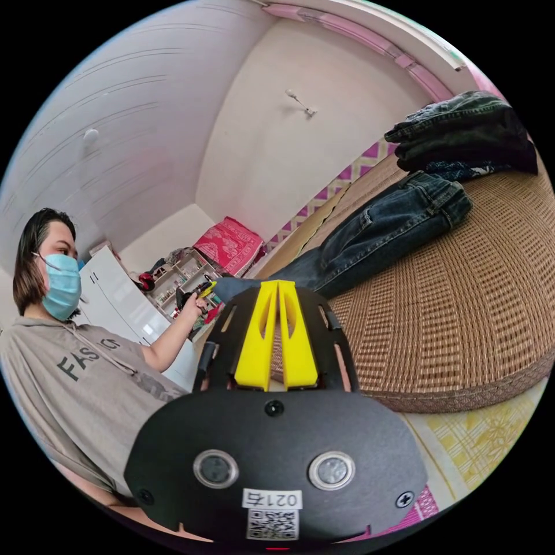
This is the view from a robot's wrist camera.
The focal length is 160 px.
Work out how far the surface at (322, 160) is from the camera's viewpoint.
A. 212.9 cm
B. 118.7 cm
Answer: A
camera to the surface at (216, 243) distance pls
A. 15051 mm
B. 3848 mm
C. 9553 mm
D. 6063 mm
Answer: B
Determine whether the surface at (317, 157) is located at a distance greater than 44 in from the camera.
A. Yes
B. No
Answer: A
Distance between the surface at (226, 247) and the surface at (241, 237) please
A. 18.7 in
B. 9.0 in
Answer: A
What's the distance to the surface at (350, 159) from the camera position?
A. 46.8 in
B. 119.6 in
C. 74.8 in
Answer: C
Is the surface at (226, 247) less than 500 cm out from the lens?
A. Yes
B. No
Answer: A
